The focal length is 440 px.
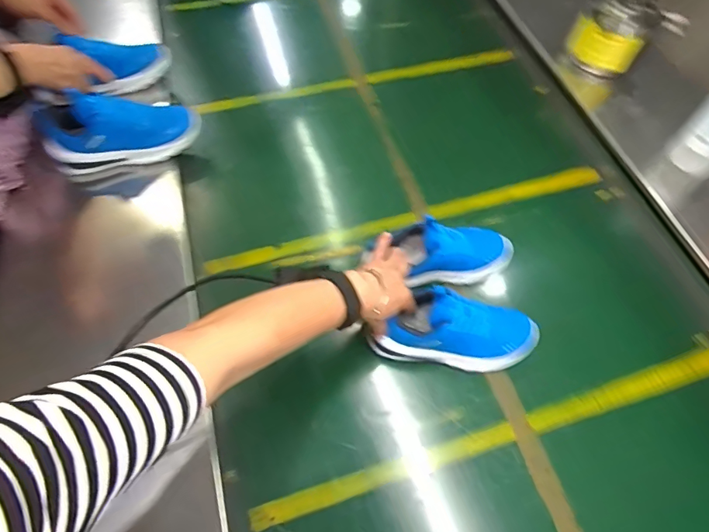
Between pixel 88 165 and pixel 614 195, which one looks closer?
pixel 88 165

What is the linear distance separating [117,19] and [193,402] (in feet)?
3.586

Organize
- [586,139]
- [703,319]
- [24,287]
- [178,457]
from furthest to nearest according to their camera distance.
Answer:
[586,139] > [24,287] > [703,319] > [178,457]

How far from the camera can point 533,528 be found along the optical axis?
0.528 metres

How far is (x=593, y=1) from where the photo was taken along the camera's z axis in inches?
32.91

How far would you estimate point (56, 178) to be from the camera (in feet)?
2.310

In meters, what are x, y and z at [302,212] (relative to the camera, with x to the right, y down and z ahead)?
(-0.092, -0.093, 0.771)

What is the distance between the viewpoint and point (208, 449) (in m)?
0.525

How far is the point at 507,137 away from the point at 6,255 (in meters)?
1.032

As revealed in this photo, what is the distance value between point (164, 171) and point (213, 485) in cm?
50.5

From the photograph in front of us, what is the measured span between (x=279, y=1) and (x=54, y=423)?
3.544 feet

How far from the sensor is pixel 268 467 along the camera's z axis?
54.4 cm

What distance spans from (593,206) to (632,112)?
233mm

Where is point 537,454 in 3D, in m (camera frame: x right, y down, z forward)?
(0.237, 0.244, 0.573)

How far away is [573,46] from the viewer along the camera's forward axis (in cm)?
88.6

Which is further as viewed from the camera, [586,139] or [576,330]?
[586,139]

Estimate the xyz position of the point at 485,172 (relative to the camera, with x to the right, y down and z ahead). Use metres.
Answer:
(0.330, -0.236, 1.114)

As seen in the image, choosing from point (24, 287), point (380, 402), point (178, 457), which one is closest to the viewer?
point (178, 457)

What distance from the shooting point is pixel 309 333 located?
15.84 inches

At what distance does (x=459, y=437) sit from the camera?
22.79 inches

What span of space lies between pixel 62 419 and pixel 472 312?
451mm

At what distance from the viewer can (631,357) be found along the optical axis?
0.646 metres

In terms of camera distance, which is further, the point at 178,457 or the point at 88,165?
the point at 88,165
